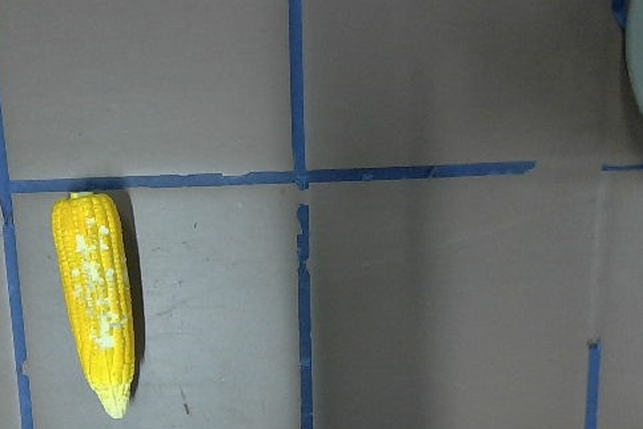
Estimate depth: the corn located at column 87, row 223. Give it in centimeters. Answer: Approx. 45 centimeters.
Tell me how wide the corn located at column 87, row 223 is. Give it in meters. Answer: Approx. 0.05 meters.
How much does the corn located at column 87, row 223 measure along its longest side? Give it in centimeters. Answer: Approx. 18 centimeters.
